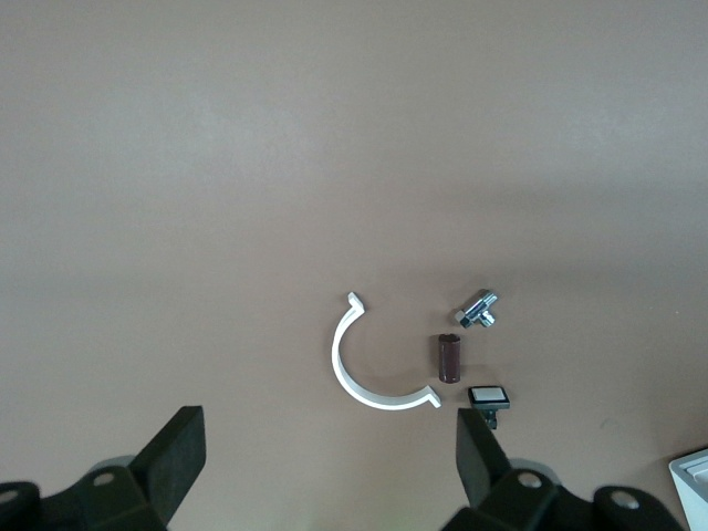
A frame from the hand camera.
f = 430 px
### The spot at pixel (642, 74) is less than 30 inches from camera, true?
yes

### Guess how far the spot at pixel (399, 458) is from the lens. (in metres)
roughly 0.645 metres

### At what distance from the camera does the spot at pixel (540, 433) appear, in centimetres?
roughly 62.5 centimetres

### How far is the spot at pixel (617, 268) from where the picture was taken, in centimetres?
roughly 56.1 centimetres

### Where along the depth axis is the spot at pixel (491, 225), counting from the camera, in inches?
roughly 21.8 inches

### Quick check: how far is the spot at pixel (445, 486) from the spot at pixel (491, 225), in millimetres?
roughly 404 millimetres

